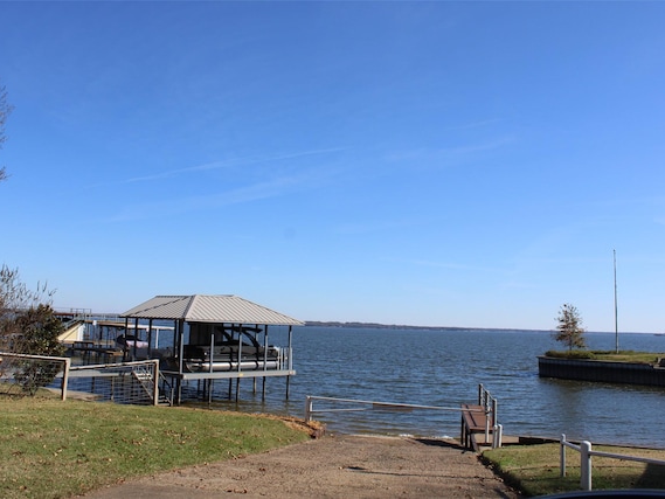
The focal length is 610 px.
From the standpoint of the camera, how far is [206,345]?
30004 millimetres

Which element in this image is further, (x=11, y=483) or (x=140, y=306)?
(x=140, y=306)

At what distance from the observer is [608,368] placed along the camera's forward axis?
54.3 m

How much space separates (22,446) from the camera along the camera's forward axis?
33.6ft

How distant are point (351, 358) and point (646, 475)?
6997 cm

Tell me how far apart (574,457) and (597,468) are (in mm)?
1946

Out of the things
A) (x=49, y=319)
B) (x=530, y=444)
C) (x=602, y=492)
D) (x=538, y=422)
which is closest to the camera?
(x=602, y=492)

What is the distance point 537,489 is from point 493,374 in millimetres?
53108

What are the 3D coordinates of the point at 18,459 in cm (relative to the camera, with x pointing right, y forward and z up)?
(-494, 948, -330)

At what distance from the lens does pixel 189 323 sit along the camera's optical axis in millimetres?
29424

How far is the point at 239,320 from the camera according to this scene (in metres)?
28.7

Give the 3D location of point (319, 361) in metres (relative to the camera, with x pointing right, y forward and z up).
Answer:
(-1.47, 69.36, -12.73)

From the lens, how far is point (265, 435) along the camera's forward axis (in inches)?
582

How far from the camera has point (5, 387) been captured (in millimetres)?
19481

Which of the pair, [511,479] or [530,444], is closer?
[511,479]

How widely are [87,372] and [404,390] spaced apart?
25.6m

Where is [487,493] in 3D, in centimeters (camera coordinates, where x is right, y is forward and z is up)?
(249, 987, -391)

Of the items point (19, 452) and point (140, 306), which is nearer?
point (19, 452)

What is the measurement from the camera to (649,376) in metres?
51.2

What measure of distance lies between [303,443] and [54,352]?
1471cm

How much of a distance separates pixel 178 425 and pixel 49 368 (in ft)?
29.7

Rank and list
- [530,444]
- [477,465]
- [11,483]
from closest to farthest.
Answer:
1. [11,483]
2. [477,465]
3. [530,444]

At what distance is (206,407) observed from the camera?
1112 inches
